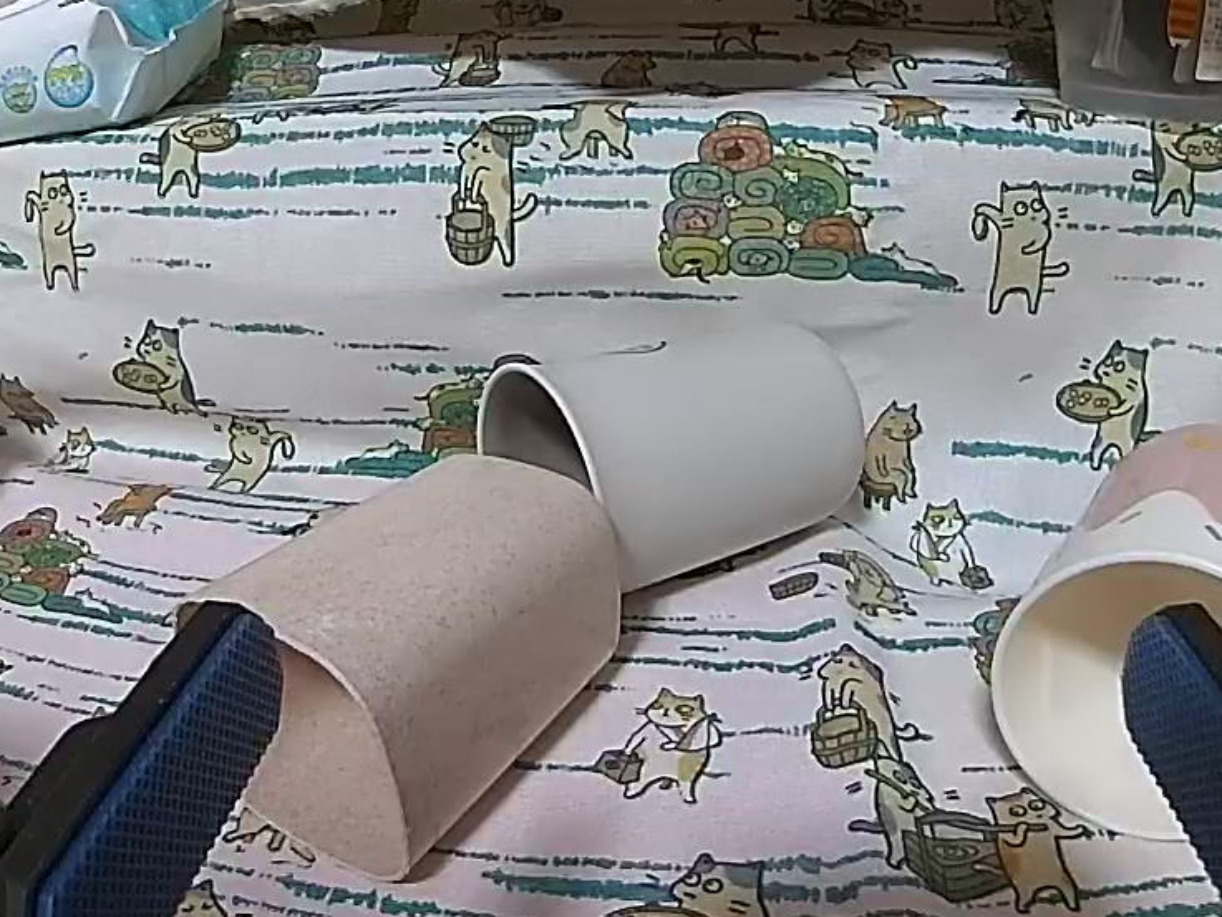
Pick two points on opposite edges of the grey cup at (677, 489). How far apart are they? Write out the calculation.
Real size ~ 7.2 cm
Edges: (657, 347), (690, 573)
Size in pixels = sqrt((690 - 657)**2 + (573 - 347)**2) = 228 px
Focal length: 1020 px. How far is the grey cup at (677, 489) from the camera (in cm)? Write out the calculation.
Distance from the camera = focal length * real size / size in pixels = 1020 * 7.2 / 228 = 32.2 cm
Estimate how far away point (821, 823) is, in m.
0.223
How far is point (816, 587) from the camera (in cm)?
32.3
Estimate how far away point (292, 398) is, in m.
0.393
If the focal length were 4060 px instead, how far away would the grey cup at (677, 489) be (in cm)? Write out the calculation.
Distance from the camera = focal length * real size / size in pixels = 4060 * 7.2 / 228 = 128.2 cm
